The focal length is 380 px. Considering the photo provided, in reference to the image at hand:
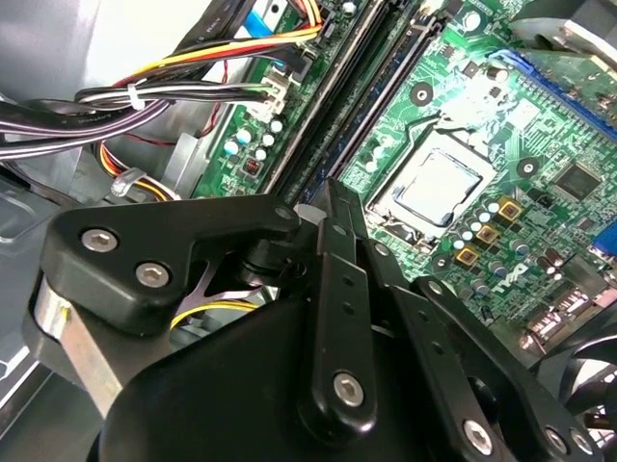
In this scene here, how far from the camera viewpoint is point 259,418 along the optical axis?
0.060m

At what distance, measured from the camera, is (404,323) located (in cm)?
9.1

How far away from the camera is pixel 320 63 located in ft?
0.630

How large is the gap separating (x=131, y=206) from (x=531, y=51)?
166 mm

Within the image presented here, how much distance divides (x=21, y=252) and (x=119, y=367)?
182mm

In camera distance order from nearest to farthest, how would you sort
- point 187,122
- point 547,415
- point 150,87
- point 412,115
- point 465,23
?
point 547,415 < point 150,87 < point 465,23 < point 412,115 < point 187,122

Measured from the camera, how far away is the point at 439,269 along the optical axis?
0.248 metres

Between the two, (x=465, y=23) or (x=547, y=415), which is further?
(x=465, y=23)

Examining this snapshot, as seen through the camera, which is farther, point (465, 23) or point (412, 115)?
point (412, 115)

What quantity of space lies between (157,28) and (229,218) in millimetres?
158

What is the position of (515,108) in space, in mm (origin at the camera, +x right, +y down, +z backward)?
(109, -63, -198)

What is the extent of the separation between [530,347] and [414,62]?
20.1cm

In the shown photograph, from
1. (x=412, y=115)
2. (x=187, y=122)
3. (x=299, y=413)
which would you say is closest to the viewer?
(x=299, y=413)

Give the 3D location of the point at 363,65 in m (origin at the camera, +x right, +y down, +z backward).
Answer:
(0.028, -0.080, -0.188)

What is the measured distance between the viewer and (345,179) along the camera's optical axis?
22.2 cm

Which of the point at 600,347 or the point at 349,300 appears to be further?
the point at 600,347

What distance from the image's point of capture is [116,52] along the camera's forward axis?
0.212 m

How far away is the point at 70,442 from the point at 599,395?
0.870 ft

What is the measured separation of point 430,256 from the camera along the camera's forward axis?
0.797ft

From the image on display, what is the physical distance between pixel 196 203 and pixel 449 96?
15.4cm

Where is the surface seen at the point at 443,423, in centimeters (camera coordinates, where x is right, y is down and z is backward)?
(2.4, 3.5, -6.7)

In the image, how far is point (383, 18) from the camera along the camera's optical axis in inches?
6.87

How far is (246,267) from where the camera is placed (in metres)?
0.113
